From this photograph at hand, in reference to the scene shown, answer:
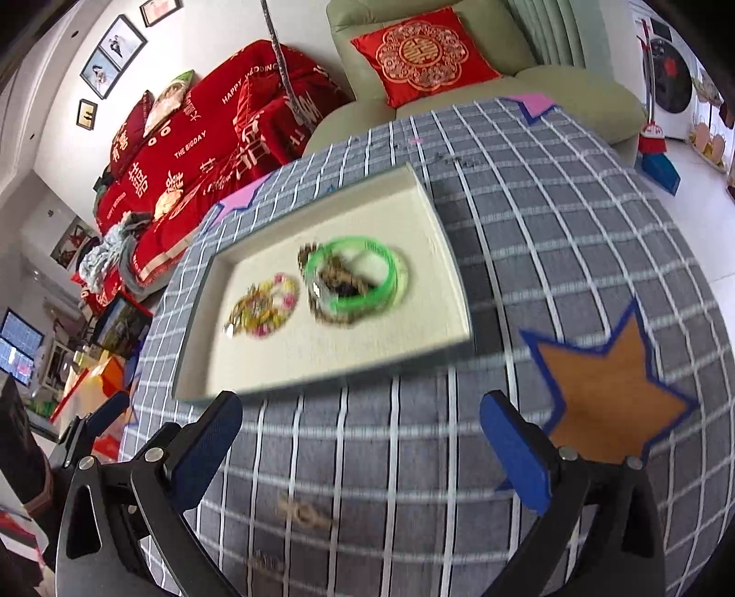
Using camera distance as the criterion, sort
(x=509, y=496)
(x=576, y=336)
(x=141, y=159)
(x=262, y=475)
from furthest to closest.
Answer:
(x=141, y=159), (x=262, y=475), (x=576, y=336), (x=509, y=496)

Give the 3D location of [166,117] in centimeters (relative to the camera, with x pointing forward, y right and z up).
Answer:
(109.6, -117.8, 119.4)

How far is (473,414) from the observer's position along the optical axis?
0.156m

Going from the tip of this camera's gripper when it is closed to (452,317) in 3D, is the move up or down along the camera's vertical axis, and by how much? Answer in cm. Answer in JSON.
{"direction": "up", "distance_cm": 3.4}

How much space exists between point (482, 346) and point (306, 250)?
18.1 cm

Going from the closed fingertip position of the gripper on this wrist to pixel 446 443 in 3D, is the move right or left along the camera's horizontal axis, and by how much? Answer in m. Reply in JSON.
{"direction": "right", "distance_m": 0.051}

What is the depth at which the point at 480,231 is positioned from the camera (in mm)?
221

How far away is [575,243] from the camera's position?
175 millimetres

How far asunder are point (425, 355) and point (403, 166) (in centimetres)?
20.7

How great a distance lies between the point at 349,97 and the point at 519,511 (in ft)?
5.519

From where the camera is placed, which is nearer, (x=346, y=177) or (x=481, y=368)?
(x=481, y=368)

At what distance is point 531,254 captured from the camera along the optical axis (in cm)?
18.9

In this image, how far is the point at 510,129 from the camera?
0.920 ft

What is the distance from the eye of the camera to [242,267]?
35.2 cm

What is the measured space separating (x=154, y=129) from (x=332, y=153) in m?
1.704

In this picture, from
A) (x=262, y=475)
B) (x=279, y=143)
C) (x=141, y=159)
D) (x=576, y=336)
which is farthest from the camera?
(x=141, y=159)

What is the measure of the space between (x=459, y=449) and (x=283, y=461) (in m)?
0.131

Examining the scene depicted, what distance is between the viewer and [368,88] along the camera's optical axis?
0.824 m

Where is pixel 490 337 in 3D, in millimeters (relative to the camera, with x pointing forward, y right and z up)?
(175, 88, -16)

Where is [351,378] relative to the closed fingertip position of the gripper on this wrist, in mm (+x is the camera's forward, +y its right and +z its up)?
(49, -7, -5)

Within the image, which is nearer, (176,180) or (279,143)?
(279,143)

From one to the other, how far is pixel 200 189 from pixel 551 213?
4.247 ft

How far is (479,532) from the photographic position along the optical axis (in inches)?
4.55

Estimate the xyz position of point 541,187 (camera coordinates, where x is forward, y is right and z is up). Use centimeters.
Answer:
(21.6, 17.8, 12.5)

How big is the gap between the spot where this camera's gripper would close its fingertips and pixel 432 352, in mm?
49

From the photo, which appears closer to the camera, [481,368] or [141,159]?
[481,368]

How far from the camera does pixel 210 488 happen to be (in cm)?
20.5
